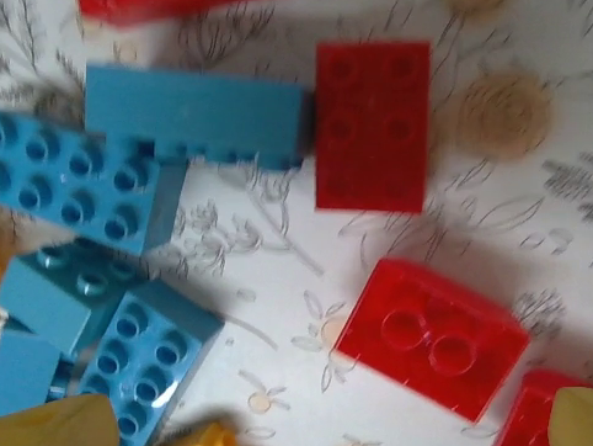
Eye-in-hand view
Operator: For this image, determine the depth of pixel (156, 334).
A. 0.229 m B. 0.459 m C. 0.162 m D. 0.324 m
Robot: C
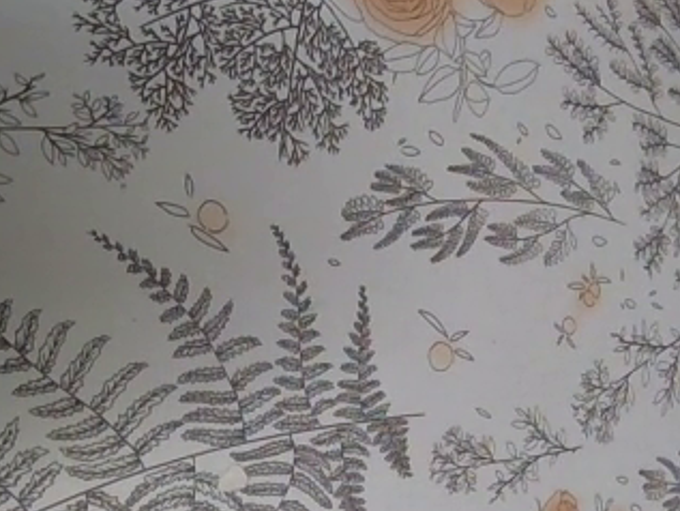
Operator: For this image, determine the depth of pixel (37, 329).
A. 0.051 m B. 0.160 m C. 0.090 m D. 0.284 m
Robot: B
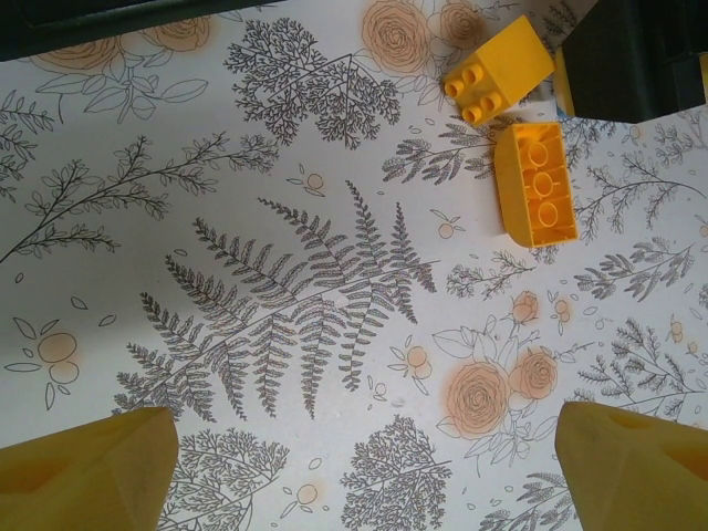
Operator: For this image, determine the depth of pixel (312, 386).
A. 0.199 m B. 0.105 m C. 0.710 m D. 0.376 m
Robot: A
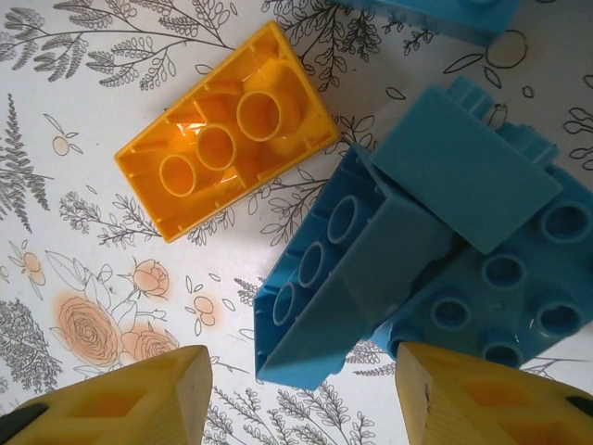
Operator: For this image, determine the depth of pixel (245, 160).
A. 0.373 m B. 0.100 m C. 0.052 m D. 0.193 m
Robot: B
